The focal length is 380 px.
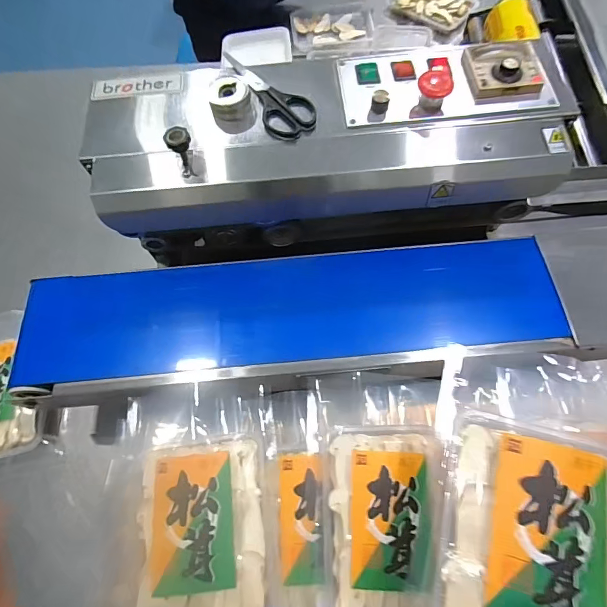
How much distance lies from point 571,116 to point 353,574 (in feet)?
1.692

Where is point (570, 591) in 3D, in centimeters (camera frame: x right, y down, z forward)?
(18.0, 19.5, 25.0)

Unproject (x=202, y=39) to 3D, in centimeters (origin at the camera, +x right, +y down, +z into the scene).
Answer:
(-27.5, -71.8, 106.4)

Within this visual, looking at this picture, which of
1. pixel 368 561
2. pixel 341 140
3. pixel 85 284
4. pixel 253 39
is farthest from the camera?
pixel 253 39

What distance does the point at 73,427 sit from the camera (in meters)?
0.561

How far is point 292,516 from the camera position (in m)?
0.385

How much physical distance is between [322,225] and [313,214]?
0.068 feet

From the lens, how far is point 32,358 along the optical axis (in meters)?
0.451

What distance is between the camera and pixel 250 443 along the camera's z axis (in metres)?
0.408

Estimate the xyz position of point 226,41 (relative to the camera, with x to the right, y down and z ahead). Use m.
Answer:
(-0.156, -0.532, 0.793)

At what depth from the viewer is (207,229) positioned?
0.482 m

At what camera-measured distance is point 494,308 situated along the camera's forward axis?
1.768 ft

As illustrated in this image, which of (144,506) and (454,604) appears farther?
(144,506)

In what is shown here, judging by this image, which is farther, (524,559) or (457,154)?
(457,154)

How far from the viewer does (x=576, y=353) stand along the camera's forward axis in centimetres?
42.5

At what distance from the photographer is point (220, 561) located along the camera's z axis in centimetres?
34.9

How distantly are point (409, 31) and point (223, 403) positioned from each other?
0.841 m

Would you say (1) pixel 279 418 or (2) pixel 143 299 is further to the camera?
(2) pixel 143 299

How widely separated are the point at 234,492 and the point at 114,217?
0.319 meters

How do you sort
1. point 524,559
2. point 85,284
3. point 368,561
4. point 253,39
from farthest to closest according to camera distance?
point 253,39 → point 85,284 → point 368,561 → point 524,559

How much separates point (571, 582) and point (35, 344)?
1.831ft

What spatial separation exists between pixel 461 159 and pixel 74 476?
2.137 feet

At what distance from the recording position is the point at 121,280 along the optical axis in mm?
515
